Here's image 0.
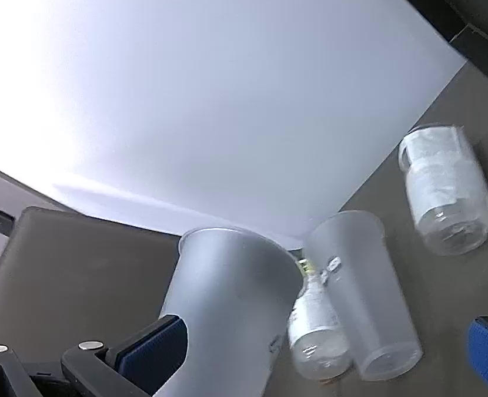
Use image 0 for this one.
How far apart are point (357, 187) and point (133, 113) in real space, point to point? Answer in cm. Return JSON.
{"estimate_cm": 29.9}

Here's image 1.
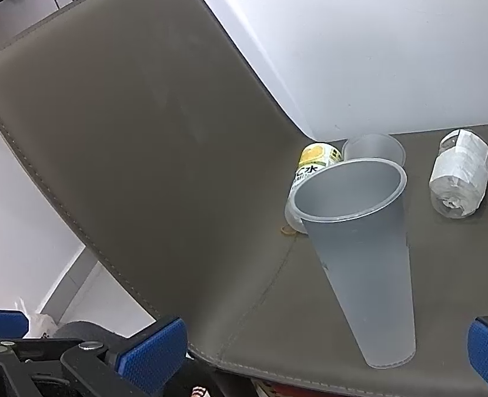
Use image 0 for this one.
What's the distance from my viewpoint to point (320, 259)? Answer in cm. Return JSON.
{"estimate_cm": 41.2}

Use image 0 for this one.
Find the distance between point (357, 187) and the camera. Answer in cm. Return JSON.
{"estimate_cm": 56.0}

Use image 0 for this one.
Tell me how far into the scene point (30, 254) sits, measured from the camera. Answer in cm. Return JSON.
{"estimate_cm": 49.8}

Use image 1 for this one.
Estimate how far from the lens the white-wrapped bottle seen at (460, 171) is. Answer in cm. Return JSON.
{"estimate_cm": 44.4}

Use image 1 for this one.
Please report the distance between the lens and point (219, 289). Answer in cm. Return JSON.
{"estimate_cm": 51.4}

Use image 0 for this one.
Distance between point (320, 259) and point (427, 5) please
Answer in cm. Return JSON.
{"estimate_cm": 28.3}

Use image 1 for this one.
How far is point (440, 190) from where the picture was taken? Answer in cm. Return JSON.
{"estimate_cm": 46.0}

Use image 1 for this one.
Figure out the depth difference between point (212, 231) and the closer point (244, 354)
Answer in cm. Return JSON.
{"estimate_cm": 8.2}

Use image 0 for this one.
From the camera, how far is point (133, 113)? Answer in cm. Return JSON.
{"estimate_cm": 51.1}

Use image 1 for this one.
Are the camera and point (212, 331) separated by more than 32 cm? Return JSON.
{"estimate": true}

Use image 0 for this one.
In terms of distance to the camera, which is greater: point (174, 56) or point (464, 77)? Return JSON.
{"estimate": "point (174, 56)"}

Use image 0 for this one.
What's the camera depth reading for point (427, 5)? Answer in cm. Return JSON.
{"estimate_cm": 39.3}

